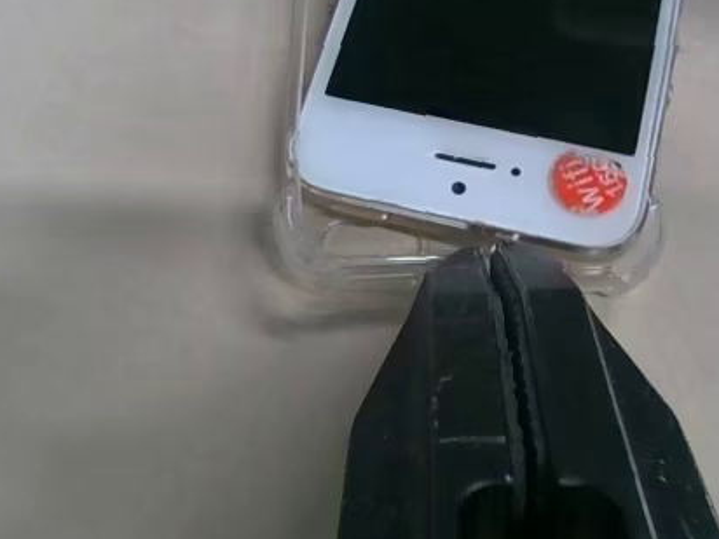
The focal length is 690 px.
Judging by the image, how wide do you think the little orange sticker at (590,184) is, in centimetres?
1.2 centimetres
